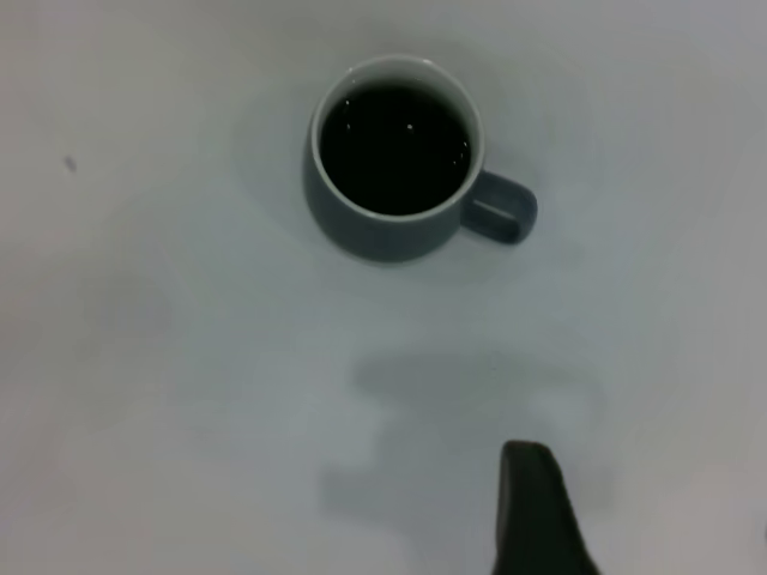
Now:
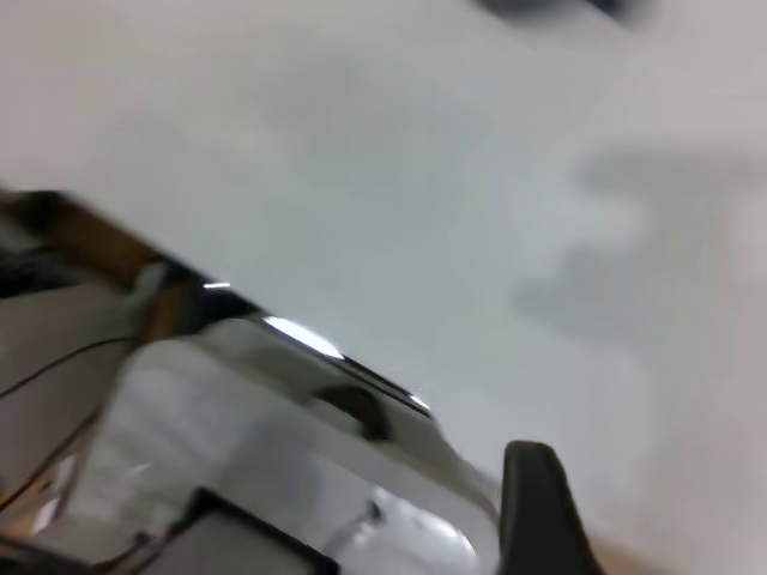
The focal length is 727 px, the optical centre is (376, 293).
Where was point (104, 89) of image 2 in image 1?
out of view
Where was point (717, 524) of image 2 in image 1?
out of view
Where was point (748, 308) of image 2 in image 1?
[391, 428]
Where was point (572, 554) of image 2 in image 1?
on the gripper
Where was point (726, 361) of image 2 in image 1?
[378, 492]
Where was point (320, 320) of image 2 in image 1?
out of view
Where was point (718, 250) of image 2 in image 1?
[352, 369]
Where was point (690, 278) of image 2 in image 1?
[328, 402]
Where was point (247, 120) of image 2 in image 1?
out of view
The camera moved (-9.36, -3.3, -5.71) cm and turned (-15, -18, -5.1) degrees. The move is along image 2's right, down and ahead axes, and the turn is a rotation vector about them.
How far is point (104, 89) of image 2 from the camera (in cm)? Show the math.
Same point in image 1: out of view, so can't triangulate
Depth by eye ≈ 53.5 cm
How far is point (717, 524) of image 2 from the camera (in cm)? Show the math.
Same point in image 1: out of view, so can't triangulate
Depth by eye ≈ 47.2 cm
